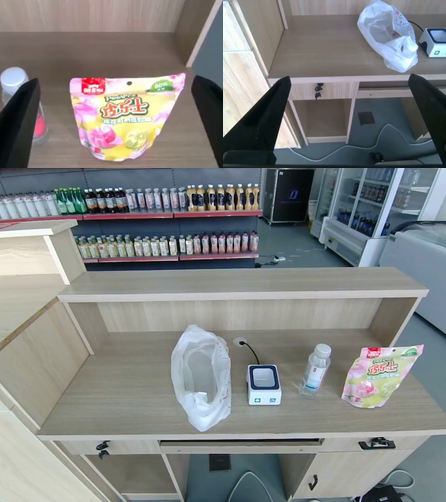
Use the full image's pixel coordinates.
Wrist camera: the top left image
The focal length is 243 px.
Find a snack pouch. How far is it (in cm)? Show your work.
Position in the image: (127, 116)
Edges: (75, 120), (167, 116)
Size in pixels = sqrt((167 - 75)^2 + (120 - 116)^2) = 92 px
Physical size ≈ 15.4 cm
Depth = focal length * physical size / size in pixels = 243 * 15.4 / 92 = 40.7 cm
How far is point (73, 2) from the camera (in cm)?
63.3
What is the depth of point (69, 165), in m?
0.48
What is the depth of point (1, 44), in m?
0.68
